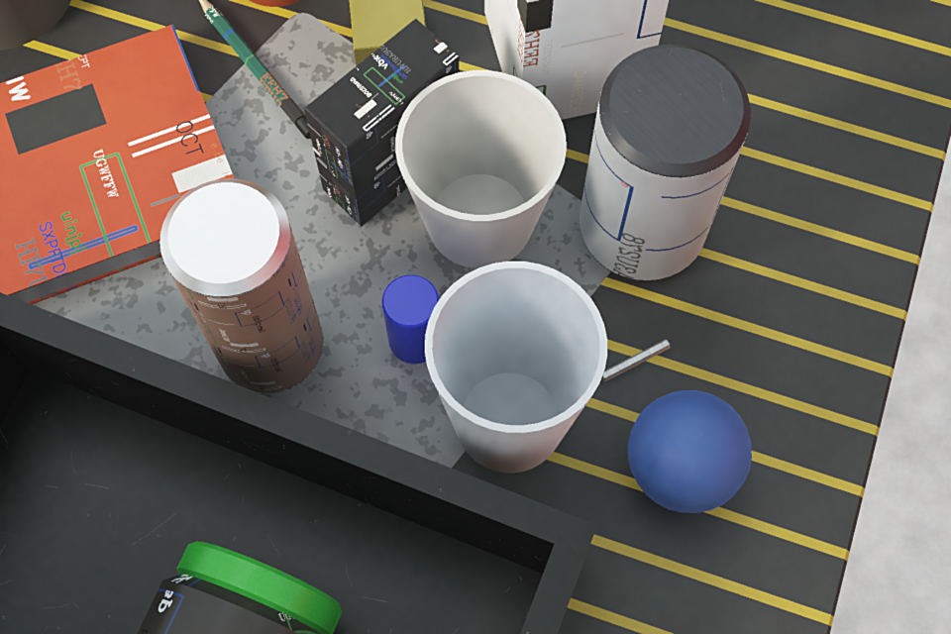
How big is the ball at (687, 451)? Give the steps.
Real size ≈ 5.5 cm
Edge pixels: (628, 451), (751, 451)
Size in the image = 751 − 628 = 123 px
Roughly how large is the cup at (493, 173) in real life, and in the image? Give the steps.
Real size ≈ 9.2 cm
Edge pixels: (449, 75), (525, 245)
Size in the image = √((525 − 449)² + (245 − 75)²) = 186 px
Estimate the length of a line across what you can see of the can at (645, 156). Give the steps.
Real size ≈ 6.4 cm
Edge pixels: (593, 136), (725, 188)
Size in the image = √((725 − 593)² + (188 − 136)²) = 142 px
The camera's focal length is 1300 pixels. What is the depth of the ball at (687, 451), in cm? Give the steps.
Depth = focal length × real size / size in the image = 1300 × 5.5 / 123 = 58.1 cm
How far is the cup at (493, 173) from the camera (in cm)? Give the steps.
Depth = focal length × real size / size in the image = 1300 × 9.2 / 186 = 64.3 cm
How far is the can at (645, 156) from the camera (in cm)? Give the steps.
Depth = focal length × real size / size in the image = 1300 × 6.4 / 142 = 58.6 cm
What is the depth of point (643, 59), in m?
0.572
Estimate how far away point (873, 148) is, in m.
0.695
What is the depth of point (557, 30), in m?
0.618
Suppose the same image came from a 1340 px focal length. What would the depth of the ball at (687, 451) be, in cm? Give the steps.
Depth = focal length × real size / size in the image = 1340 × 5.5 / 123 = 59.9 cm
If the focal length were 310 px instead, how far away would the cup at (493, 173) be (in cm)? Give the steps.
Depth = focal length × real size / size in the image = 310 × 9.2 / 186 = 15.3 cm
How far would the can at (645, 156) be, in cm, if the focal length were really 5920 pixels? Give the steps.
Depth = focal length × real size / size in the image = 5920 × 6.4 / 142 = 266.8 cm
